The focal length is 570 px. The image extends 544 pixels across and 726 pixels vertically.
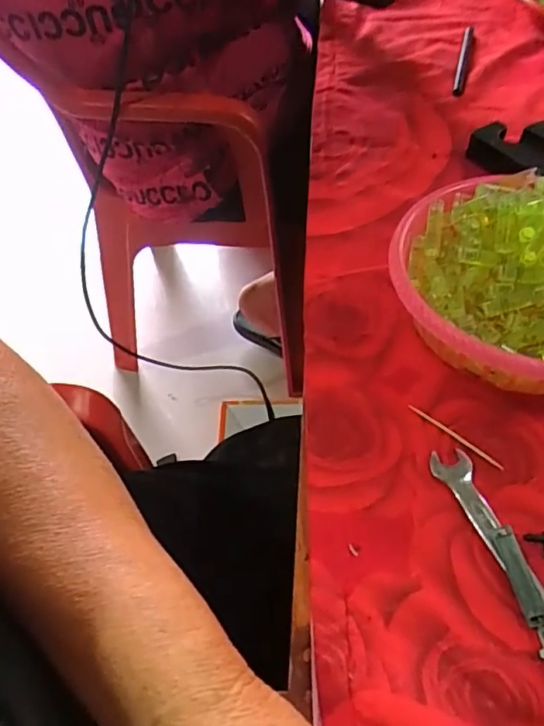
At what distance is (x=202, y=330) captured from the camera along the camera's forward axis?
104.6cm

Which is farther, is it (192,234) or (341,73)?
(192,234)

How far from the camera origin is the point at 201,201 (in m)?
0.665

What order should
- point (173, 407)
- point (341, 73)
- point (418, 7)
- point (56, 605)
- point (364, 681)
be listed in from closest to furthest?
1. point (56, 605)
2. point (364, 681)
3. point (341, 73)
4. point (418, 7)
5. point (173, 407)

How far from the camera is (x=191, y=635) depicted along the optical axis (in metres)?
0.188

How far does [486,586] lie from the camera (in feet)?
0.916

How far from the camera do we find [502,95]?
553 millimetres

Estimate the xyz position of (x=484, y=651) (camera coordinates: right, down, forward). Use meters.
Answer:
(0.098, 0.133, 0.262)

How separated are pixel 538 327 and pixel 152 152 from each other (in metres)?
0.466

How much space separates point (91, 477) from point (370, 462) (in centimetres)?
15.8

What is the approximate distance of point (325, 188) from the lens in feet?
1.534

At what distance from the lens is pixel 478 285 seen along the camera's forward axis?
35.1 centimetres

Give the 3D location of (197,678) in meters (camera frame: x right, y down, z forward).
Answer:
(-0.024, 0.099, 0.179)

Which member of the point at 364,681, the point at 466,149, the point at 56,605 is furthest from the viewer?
the point at 466,149

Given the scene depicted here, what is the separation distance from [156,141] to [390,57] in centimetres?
26.7

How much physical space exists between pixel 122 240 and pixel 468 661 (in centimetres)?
70.6

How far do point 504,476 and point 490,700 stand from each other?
4.36 inches

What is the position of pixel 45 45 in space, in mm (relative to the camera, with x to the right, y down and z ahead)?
(-229, -321, 574)

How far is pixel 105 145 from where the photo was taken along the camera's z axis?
64.2 centimetres

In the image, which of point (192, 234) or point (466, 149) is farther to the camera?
point (192, 234)

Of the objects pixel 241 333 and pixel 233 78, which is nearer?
pixel 233 78

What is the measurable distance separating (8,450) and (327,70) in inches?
20.59

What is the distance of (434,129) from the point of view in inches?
20.27
